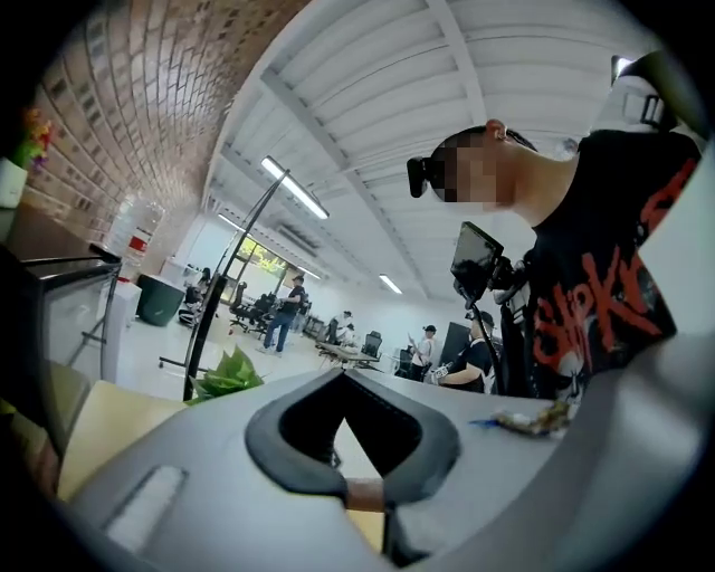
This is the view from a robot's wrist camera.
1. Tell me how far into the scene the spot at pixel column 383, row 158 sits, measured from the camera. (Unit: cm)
159
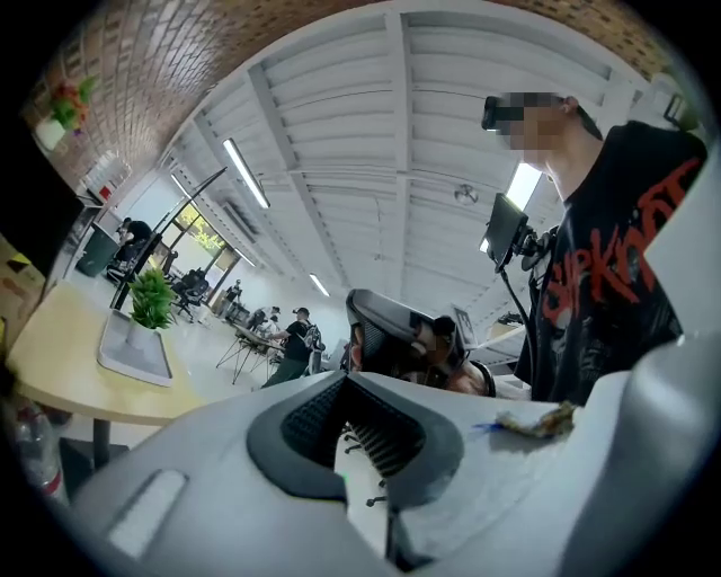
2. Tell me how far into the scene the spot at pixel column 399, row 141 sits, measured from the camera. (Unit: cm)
123
